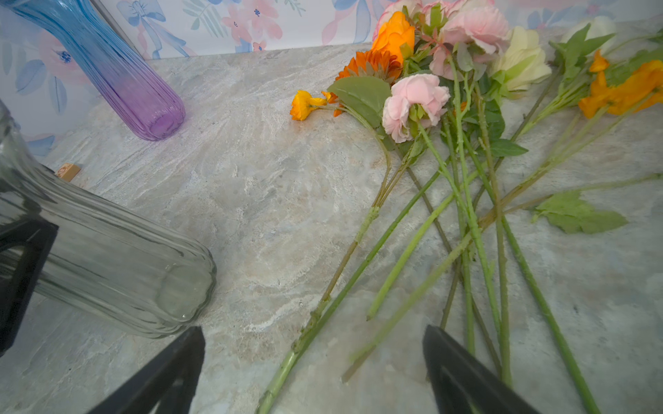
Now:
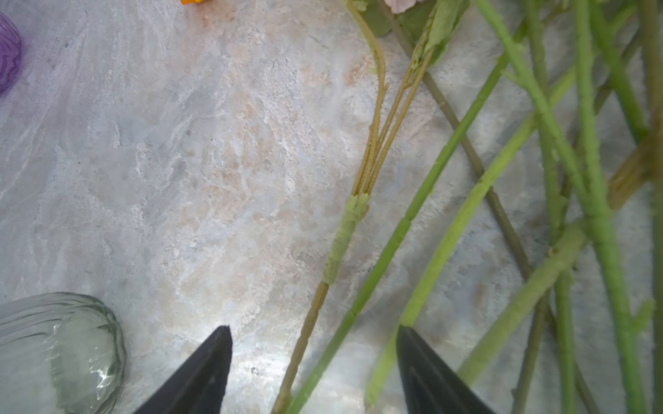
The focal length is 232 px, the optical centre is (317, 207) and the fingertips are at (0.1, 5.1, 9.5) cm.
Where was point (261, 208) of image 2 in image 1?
[318, 217]
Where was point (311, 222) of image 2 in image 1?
[345, 227]
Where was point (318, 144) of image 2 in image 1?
[353, 191]
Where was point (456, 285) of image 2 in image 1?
[419, 264]
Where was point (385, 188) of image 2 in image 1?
[386, 215]
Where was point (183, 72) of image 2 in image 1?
[283, 148]
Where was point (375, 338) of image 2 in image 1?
[374, 288]
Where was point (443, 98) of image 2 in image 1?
[416, 180]
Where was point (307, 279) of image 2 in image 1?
[339, 255]
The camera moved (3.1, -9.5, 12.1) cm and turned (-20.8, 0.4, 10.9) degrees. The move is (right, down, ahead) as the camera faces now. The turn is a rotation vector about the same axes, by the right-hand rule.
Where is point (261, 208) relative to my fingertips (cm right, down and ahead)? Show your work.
Match in image 1: (318, 217)
Lens distortion: small
Corrected for the turn = (318, 217) rotated by (20.8, -0.4, -10.9) degrees = (310, 130)
Shift in y = 130 − 208 = -78 px
Pixels from centre = 130 − 207 = -77 px
Depth = (focal length × move down − pixels from centre × move ahead) / shift = (232 × (-9.5) − (-77) × 12.1) / (-78) = (-2204 − (-931.7)) / (-78) = -1272.3 / (-78) = 16.3 cm
Right of the camera = (x − centre x) × depth / focal length = (261 − 317) × 16.3 / 232 = -3.9 cm
Down from the camera = (y − centre y) × depth / focal length = (208 − 207) × 16.3 / 232 = 0.1 cm
From the fingertips = (right, down, depth) − fingertips = (-3.9, 0.1, 16.3) − (0.1, 5.1, 9.5) = (-4.0, -5.0, 6.8) cm
Between the fingers? no
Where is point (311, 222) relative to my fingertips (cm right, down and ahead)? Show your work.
Match in image 1: (345, 227)
Lens distortion: small
Corrected for the turn = (345, 227) rotated by (20.8, -0.4, -10.9) degrees = (340, 136)
Shift in y = 136 − 222 = -86 px
Pixels from centre = 136 − 207 = -71 px
Depth = (focal length × move down − pixels from centre × move ahead) / shift = (232 × (-9.5) − (-71) × 12.1) / (-86) = (-2204 − (-859.1)) / (-86) = -1344.9 / (-86) = 15.6 cm
Right of the camera = (x − centre x) × depth / focal length = (311 − 317) × 15.6 / 232 = -0.4 cm
Down from the camera = (y − centre y) × depth / focal length = (222 − 207) × 15.6 / 232 = 1.0 cm
From the fingertips = (right, down, depth) − fingertips = (-0.4, 1.0, 15.6) − (0.1, 5.1, 9.5) = (-0.5, -4.1, 6.1) cm
Between the fingers? no
